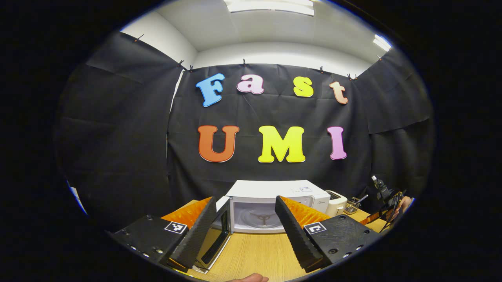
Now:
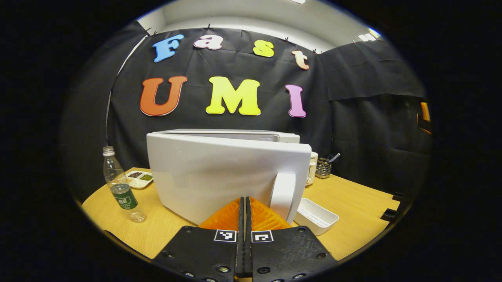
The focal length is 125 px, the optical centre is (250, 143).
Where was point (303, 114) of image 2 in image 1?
[344, 155]
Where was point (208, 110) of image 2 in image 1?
[260, 159]
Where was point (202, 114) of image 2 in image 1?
[255, 162]
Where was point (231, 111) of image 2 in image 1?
[280, 160]
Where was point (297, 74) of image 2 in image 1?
[337, 112]
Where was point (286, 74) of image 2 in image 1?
[327, 114]
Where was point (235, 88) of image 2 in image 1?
[282, 137]
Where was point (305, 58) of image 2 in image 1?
[342, 89]
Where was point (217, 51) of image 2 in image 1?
[261, 96]
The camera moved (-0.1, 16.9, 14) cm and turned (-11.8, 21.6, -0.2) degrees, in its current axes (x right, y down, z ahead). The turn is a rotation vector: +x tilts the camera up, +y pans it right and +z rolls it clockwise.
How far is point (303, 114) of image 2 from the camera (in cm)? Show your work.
In image 1: (344, 155)
Lens distortion: too large to triangulate
Depth ≈ 86.8 cm
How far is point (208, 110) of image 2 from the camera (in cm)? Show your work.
In image 1: (260, 159)
Lens distortion: too large to triangulate
Depth ≈ 69.6 cm
